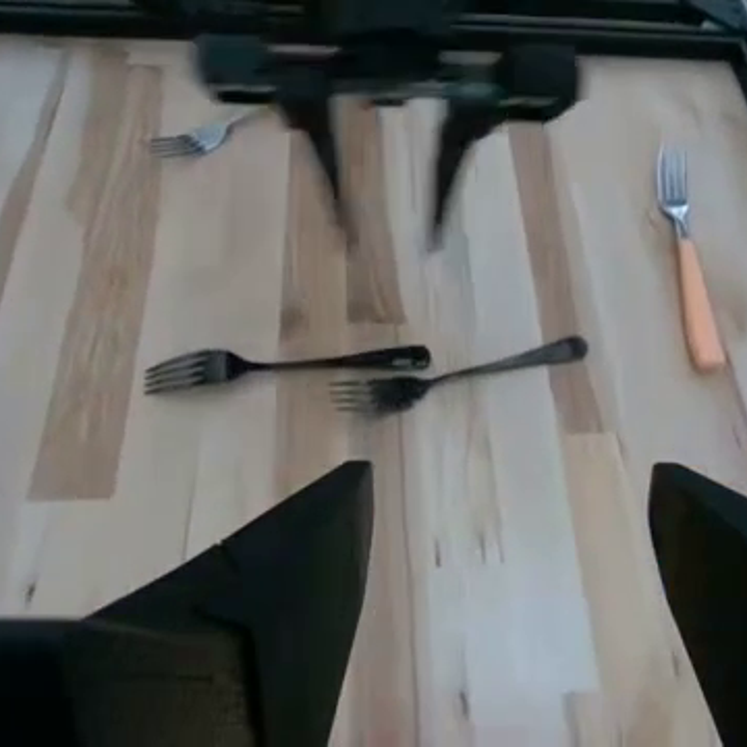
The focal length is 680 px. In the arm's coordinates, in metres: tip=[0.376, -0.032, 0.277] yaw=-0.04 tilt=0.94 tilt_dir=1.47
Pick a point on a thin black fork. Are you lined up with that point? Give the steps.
Thin black fork: pixel (380, 395)
Spot straight below the gripper: (421, 709)
Gap right in the picture ≈ -0.031 m
Gap up in the picture ≈ 0.177 m
Picture right, in the arm's axes = (cos(yaw), sin(yaw)) = (cos(-0.04), sin(-0.04)) = (0.999, -0.040)
Picture up, in the arm's axes = (-sin(yaw), cos(yaw)) = (0.040, 0.999)
Move = gap right × picture right + gap up × picture up = -0.031 × (0.999, -0.040) + 0.177 × (0.040, 0.999) = (-0.024, 0.178) m
Goal = tip + move = (0.376, -0.032) + (-0.024, 0.178) = (0.352, 0.146) m
Distance to move = √((-0.024)² + 0.178²) = 0.180 m
Lined up (within 0.02 m)? 0.180 ≥ 0.02, so no
